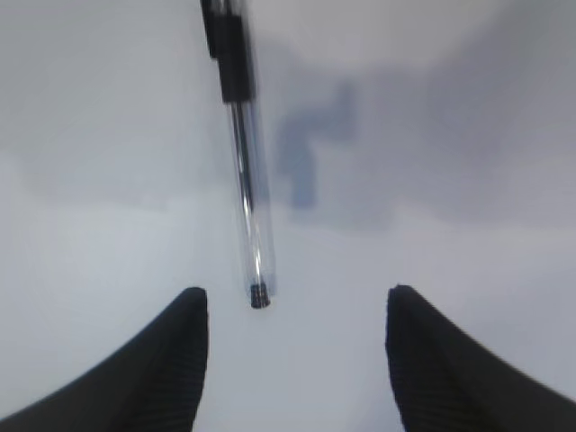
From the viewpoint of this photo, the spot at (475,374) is 7.6 cm away.
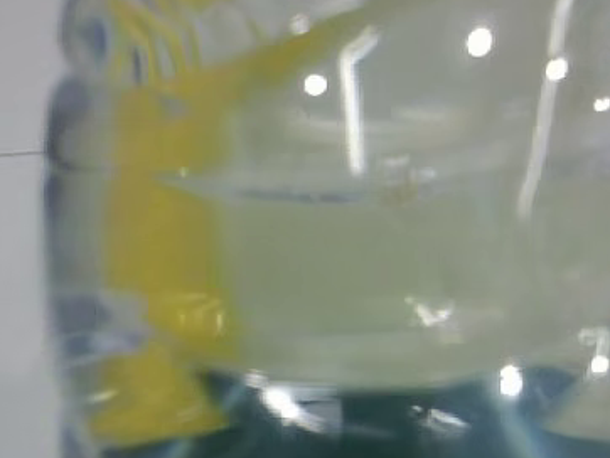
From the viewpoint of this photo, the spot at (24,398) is 29.4 cm away.
